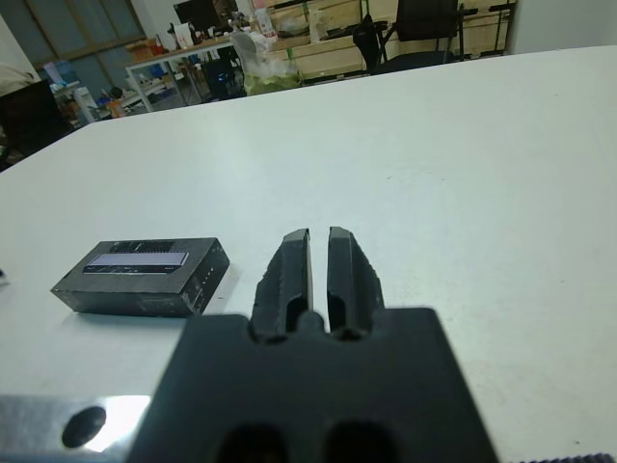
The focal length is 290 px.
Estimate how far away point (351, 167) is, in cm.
30.7
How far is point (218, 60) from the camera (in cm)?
341.5
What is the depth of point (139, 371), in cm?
16.9
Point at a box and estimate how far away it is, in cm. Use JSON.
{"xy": [145, 285], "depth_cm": 18.9}
